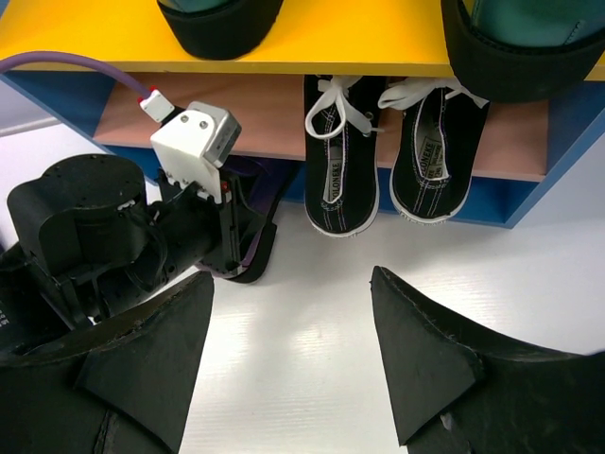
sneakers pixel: (333, 161)
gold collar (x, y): Not in the image
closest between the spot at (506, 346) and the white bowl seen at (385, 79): Not in this picture
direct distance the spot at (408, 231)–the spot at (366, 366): 17 cm
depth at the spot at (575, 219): 43 cm
